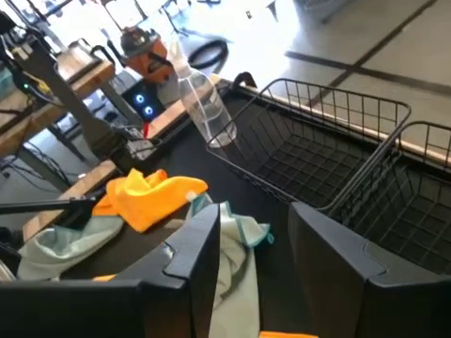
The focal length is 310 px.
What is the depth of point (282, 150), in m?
0.66
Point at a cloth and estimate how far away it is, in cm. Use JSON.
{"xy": [60, 245], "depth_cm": 70.1}
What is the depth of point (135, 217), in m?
0.67
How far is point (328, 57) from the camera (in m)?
2.40
